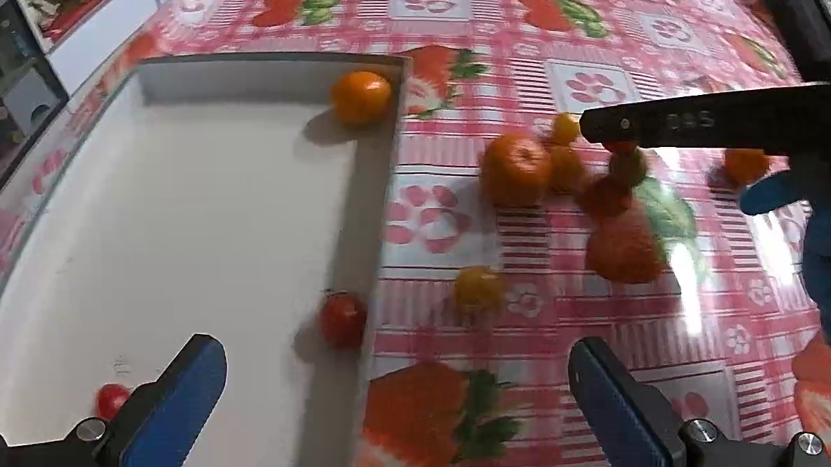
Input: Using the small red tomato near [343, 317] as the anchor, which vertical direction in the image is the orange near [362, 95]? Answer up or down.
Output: up
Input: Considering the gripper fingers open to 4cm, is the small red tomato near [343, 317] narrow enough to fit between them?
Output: yep
